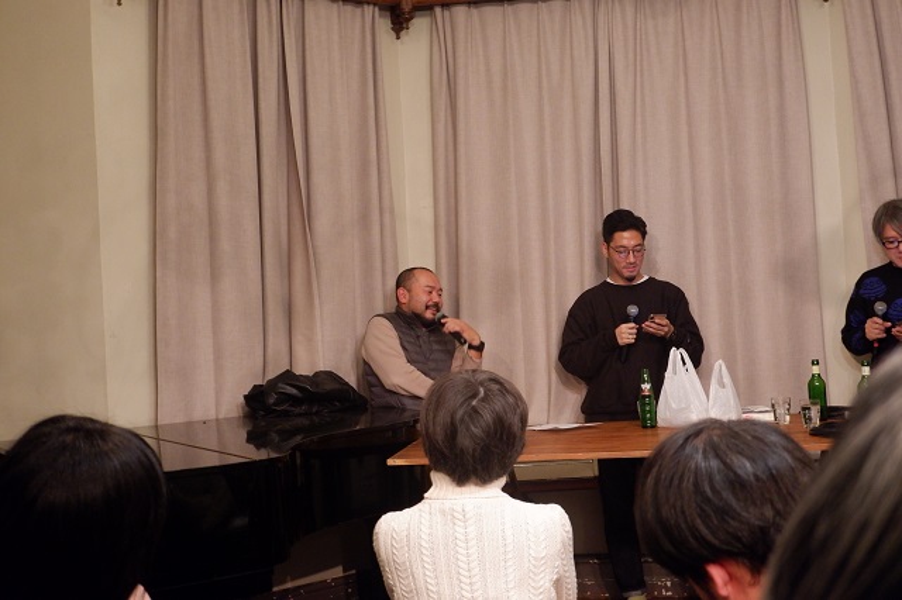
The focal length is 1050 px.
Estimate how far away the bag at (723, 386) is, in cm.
423.3
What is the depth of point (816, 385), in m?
4.146
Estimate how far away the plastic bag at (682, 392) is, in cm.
420.7
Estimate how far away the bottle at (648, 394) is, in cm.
420.2
